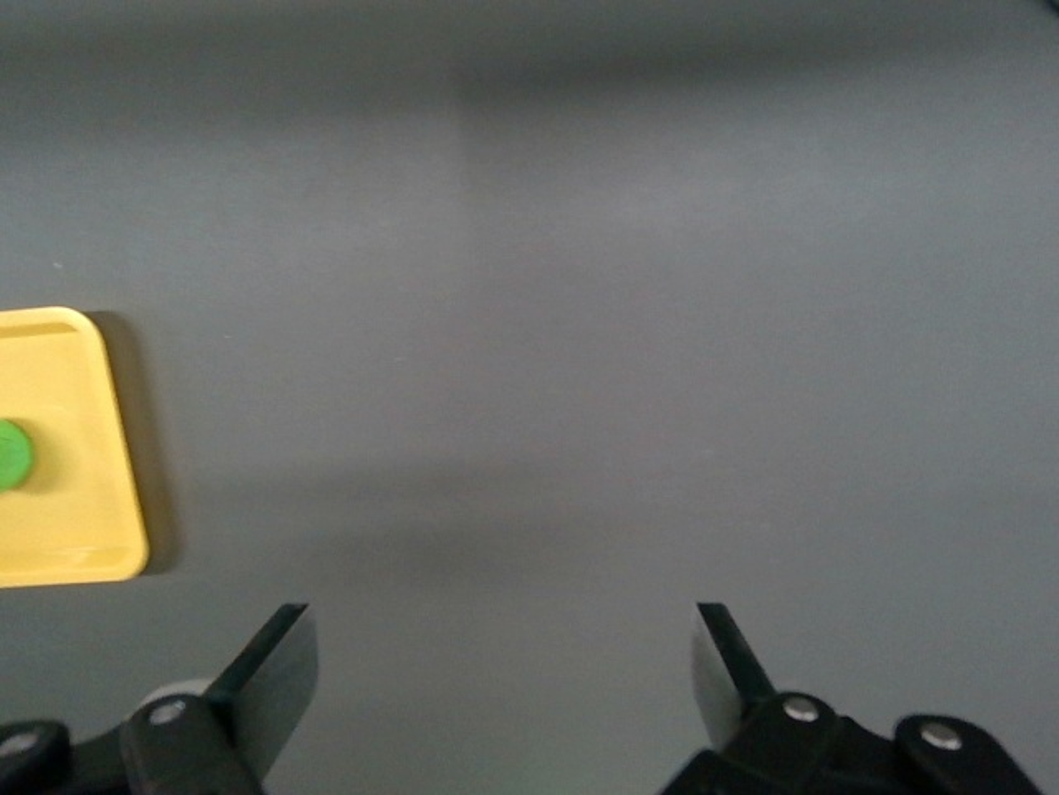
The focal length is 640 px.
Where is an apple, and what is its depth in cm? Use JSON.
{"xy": [12, 452], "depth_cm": 60.4}
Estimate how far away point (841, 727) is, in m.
0.10
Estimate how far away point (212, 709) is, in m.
0.11
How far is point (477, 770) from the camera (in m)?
0.65
